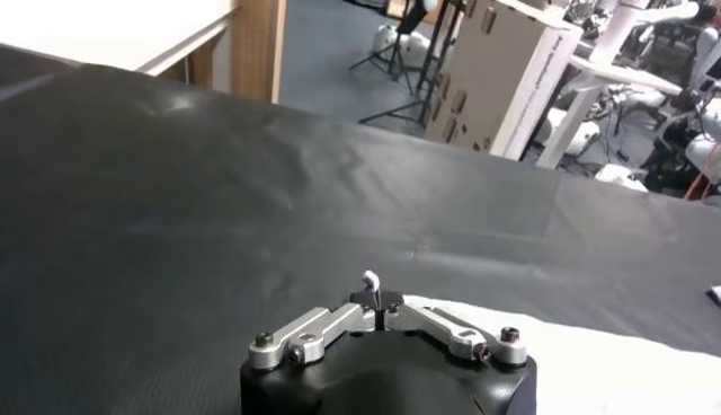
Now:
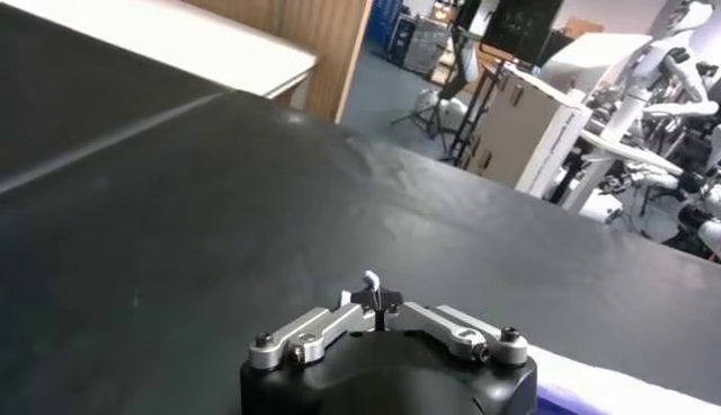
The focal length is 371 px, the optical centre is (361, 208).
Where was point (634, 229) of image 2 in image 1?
[611, 150]
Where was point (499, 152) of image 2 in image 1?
[475, 93]
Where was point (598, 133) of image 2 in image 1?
[587, 56]
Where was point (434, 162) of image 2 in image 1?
[406, 140]
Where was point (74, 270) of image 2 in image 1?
out of view
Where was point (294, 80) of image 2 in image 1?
[204, 35]
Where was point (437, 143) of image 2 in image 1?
[402, 85]
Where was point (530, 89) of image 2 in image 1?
[505, 11]
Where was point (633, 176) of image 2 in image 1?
[616, 98]
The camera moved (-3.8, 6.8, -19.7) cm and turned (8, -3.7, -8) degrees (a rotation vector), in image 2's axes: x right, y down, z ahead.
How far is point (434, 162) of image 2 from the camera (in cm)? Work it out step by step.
Same point in image 1: (406, 140)
Lens distortion: small
Corrected for the turn = (406, 140) rotated by (-8, 3.7, 8) degrees = (435, 200)
Shift in y = 200 − 162 = 38 px
Pixels from centre = 200 − 208 = -8 px
Depth = (focal length × move down − pixels from centre × move ahead) ÷ shift = (371 × 6.8 − (-8) × (-19.7)) ÷ 38 = (2522.8 − 157.6) ÷ 38 = 2365.2 ÷ 38 = 62.2 cm
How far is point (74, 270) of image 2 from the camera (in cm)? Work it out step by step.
Same point in image 1: out of view, so can't triangulate
Depth by eye ≈ 25.0 cm
